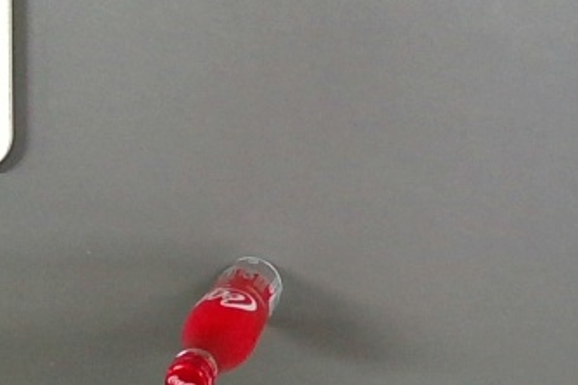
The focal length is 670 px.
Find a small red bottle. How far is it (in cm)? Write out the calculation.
Position in the image: (223, 328)
Endpoints: (189, 314), (253, 348)
Apparent size = sqrt((253 - 189)^2 + (348 - 314)^2) = 72 px
True size: about 5.1 cm
Depth = focal length * true size / apparent size = 670 * 5.1 / 72 = 47.5 cm
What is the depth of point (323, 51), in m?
0.547
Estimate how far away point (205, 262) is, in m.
0.585
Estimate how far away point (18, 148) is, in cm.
57.7
